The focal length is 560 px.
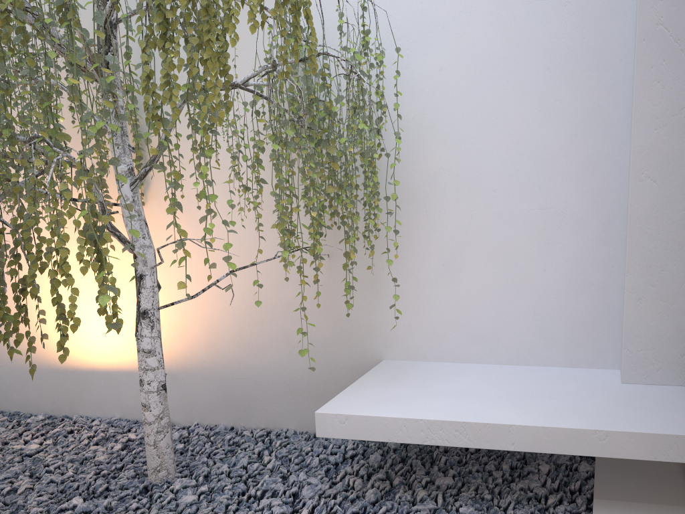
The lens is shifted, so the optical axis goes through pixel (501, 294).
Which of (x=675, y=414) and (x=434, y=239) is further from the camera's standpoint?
(x=434, y=239)

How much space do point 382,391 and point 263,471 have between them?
2.32 feet

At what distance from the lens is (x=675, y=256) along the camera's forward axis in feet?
7.52

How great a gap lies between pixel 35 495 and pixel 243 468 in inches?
31.4

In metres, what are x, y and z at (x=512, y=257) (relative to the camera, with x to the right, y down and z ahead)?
(0.05, -0.17, 2.61)

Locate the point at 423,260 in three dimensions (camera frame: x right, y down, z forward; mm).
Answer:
(-372, -164, 2690)

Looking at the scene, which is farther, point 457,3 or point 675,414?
point 457,3

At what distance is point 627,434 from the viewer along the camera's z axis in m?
1.95

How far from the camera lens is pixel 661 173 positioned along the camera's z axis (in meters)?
2.25

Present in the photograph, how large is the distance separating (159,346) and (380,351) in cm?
96

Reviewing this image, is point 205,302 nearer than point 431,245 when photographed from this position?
No

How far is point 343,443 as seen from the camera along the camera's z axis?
284 centimetres

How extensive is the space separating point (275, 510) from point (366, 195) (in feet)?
4.21

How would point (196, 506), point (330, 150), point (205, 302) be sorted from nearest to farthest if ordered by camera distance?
1. point (330, 150)
2. point (196, 506)
3. point (205, 302)

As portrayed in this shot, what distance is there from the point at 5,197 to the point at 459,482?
6.03 feet

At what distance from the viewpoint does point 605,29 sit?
7.75ft

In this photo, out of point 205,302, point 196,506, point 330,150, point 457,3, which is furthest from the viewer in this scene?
point 205,302

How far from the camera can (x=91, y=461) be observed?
8.79ft

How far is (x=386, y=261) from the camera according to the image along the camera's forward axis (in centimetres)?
231

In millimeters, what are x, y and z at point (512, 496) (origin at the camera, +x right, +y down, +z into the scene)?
(65, 826, 2309)

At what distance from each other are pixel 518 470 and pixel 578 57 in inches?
71.6

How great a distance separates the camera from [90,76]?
1423 millimetres

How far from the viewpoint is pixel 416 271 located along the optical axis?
2707mm
